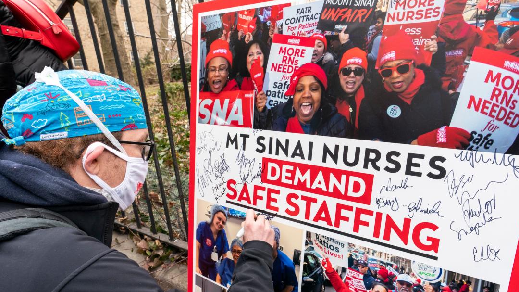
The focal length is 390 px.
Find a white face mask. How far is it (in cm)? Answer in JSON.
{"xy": [129, 181], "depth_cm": 62.7}
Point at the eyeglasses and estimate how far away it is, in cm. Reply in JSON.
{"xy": [144, 148], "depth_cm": 64.2}
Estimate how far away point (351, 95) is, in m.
0.51
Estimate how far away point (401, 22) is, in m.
0.45
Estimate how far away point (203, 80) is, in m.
0.67
